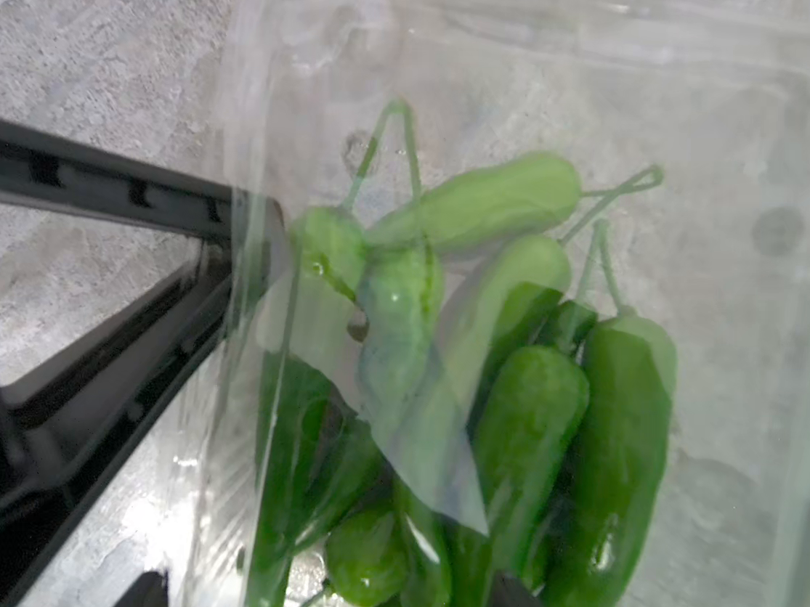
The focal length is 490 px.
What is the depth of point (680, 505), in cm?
15.7
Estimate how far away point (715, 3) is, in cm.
15.8
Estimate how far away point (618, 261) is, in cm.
15.7
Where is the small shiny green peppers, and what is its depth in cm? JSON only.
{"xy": [536, 426], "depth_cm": 12.1}
